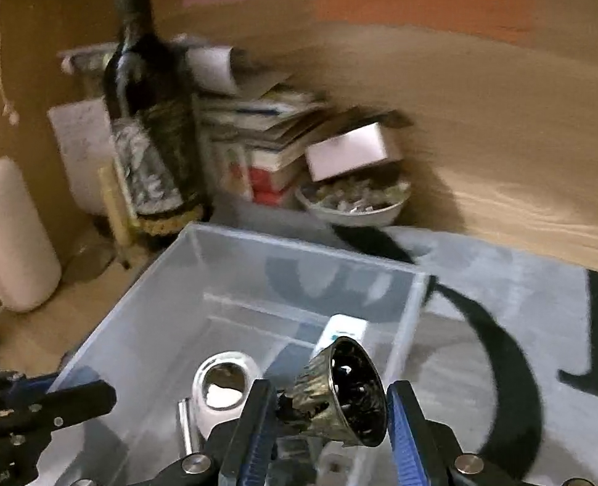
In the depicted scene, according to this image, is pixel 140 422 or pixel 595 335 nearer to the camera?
pixel 140 422

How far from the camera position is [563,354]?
9.05 inches

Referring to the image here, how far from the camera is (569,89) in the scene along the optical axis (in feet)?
0.855

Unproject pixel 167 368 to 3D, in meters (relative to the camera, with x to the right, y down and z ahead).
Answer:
(-0.095, 0.085, 0.247)

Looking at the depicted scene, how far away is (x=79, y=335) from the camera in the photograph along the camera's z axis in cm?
30.0

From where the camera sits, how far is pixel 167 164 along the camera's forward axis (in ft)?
0.960

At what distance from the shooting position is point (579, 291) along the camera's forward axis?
0.905 feet

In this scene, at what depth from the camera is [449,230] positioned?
396 mm

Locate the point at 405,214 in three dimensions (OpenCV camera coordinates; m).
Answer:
(0.119, -0.033, 0.416)

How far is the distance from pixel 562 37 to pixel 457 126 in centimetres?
14.3

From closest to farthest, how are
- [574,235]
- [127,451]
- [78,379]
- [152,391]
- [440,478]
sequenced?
[440,478], [78,379], [127,451], [152,391], [574,235]

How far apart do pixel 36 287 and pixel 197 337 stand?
20.7 cm

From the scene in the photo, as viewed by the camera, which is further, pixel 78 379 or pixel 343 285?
pixel 343 285

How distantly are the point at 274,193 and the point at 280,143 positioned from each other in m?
0.051

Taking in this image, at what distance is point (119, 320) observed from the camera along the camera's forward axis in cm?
20.0

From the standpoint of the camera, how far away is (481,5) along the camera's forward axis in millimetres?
264

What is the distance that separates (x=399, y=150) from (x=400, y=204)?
0.234 feet
